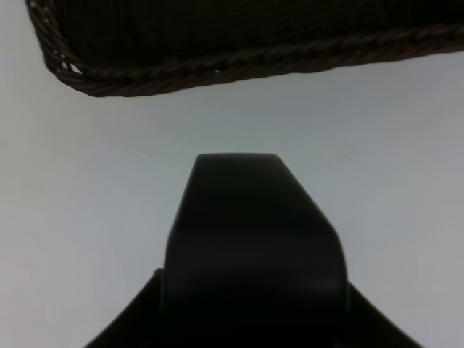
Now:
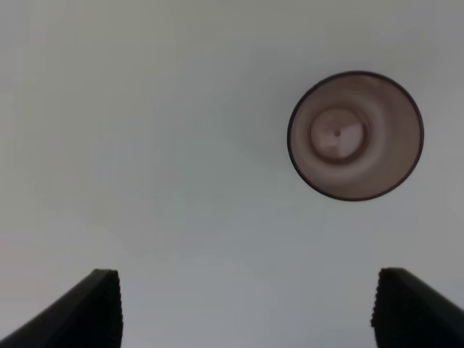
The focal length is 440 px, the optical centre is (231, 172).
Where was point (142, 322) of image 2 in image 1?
out of view
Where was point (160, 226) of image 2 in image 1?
out of view
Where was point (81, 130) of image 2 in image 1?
out of view
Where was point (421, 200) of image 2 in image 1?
out of view
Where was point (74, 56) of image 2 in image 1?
out of view
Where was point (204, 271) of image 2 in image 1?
out of view
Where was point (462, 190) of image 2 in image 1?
out of view
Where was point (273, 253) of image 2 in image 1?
out of view
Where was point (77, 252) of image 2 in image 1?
out of view
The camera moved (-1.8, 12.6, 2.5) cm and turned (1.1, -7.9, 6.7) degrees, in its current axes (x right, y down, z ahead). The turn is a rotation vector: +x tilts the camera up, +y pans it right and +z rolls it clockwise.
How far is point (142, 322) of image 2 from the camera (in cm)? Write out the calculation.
In image 1: out of view, so can't triangulate
Estimated depth ≈ 35.6 cm
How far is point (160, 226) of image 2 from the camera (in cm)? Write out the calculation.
In image 1: out of view, so can't triangulate
Estimated depth ≈ 34.4 cm
